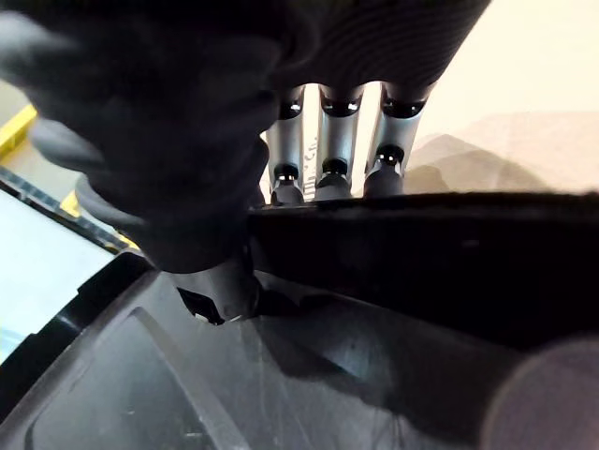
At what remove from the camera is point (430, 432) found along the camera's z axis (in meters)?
0.07

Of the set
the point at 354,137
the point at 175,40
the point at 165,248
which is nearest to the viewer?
the point at 175,40

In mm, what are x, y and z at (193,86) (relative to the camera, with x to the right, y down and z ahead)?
(-14, -21, 41)

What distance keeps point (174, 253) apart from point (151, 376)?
60 millimetres

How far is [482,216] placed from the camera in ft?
0.15

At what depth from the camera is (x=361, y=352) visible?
0.282 feet

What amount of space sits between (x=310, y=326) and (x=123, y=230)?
0.06m

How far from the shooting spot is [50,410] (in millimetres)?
146

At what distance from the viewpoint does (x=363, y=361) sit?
0.282ft

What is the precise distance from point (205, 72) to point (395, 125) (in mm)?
81

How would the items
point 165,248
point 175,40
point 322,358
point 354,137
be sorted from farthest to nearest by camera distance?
point 354,137, point 322,358, point 165,248, point 175,40

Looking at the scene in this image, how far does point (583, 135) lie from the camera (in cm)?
9.4

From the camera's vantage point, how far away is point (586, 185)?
8.8cm

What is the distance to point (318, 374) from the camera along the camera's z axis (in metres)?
0.09

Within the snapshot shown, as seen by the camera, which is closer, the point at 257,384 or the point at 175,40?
the point at 175,40

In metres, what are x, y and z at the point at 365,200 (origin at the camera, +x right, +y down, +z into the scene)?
(0.016, -0.007, 0.062)

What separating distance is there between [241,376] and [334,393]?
0.093 feet

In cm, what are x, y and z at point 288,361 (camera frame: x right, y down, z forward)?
(-0.1, 3.8, 8.3)

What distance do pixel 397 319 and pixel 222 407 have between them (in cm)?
5.5

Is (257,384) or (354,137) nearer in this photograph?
(257,384)

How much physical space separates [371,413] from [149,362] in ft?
0.26

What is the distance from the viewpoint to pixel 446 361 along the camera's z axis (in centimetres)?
7.3

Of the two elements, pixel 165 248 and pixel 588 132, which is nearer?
pixel 165 248
